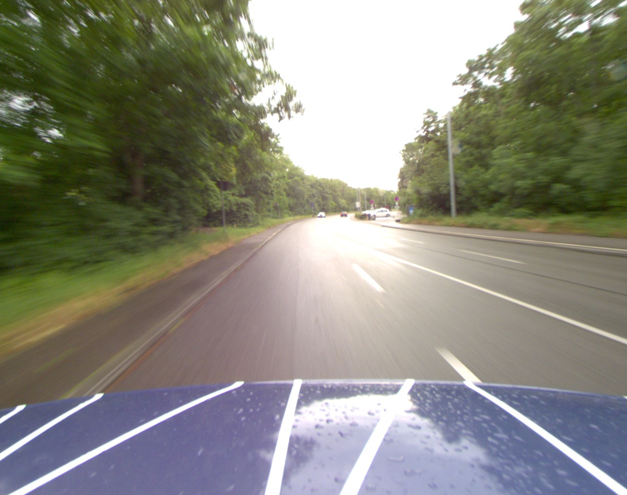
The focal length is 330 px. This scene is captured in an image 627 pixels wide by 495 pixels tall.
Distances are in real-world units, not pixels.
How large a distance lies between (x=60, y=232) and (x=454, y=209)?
25.8 m

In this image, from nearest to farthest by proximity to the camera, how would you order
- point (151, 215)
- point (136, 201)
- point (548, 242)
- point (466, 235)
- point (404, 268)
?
1. point (404, 268)
2. point (151, 215)
3. point (136, 201)
4. point (548, 242)
5. point (466, 235)

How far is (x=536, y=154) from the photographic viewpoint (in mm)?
22600

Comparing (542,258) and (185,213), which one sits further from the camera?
(185,213)

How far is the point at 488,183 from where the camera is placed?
23.4 m

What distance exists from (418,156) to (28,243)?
70428 mm

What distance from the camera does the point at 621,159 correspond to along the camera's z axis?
1403cm

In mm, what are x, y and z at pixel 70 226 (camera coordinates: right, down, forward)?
(-5822, -505, 7660)

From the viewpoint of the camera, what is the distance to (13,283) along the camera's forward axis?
5.99m

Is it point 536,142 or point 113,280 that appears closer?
point 113,280

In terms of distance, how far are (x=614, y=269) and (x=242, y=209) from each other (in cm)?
2525

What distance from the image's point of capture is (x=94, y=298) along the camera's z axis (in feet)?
17.8

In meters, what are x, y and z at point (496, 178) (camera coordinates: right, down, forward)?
(11.45, -4.42, 21.06)

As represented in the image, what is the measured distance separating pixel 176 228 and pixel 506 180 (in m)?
20.6

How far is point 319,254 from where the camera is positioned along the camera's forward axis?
12779 millimetres

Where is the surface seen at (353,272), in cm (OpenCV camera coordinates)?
(104, 64, 897)

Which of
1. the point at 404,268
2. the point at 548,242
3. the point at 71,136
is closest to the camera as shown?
the point at 71,136

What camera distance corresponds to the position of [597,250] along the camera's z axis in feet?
37.7

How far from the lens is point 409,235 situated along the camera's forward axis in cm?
2104

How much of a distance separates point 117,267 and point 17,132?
358 centimetres

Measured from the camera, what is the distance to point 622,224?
515 inches

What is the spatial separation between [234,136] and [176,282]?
5.24 meters

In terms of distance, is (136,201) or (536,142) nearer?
(136,201)
